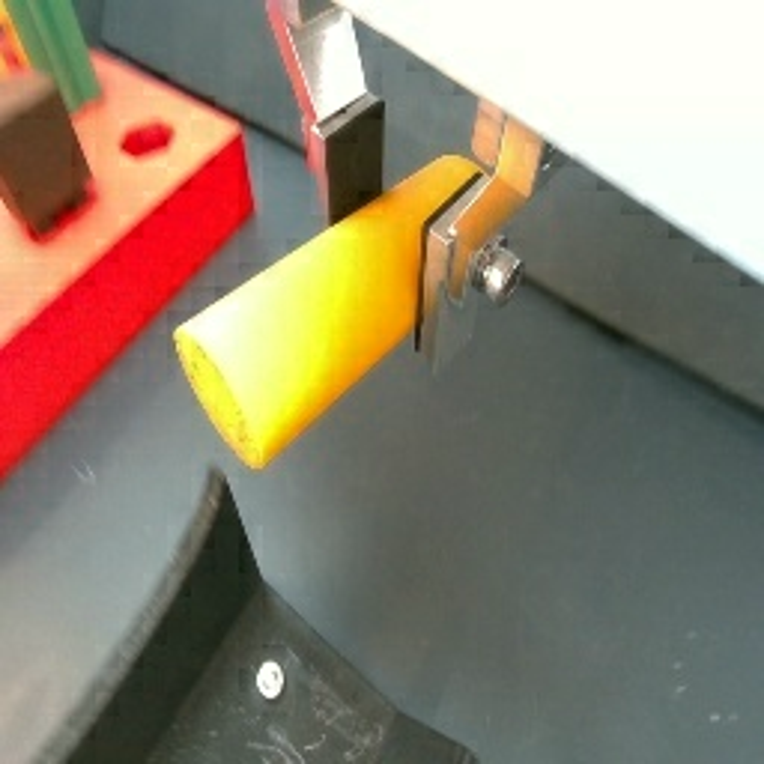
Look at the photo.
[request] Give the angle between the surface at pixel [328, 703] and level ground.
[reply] about 2°
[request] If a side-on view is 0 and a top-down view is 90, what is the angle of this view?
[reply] about 52°
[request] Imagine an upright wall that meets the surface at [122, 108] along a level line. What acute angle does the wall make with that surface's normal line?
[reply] about 1°
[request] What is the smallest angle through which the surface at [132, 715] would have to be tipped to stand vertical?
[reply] about 1°
